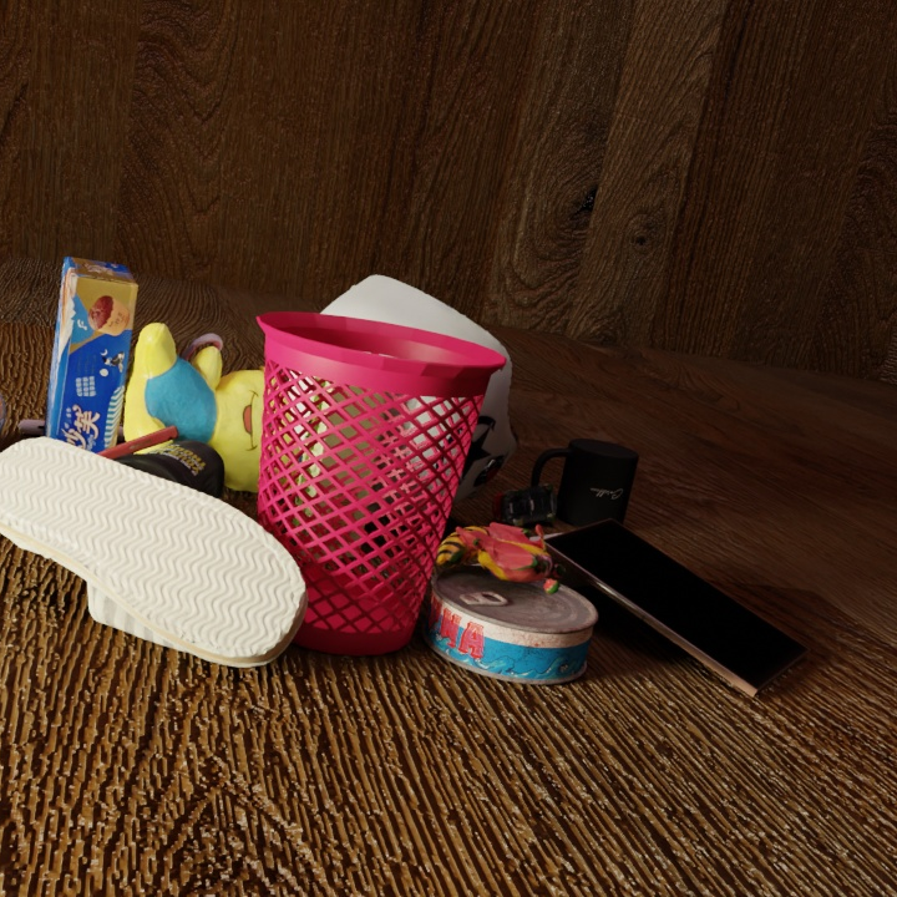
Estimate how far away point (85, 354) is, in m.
1.149
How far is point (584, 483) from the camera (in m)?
1.256
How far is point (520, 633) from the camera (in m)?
0.868
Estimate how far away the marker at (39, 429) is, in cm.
129.0
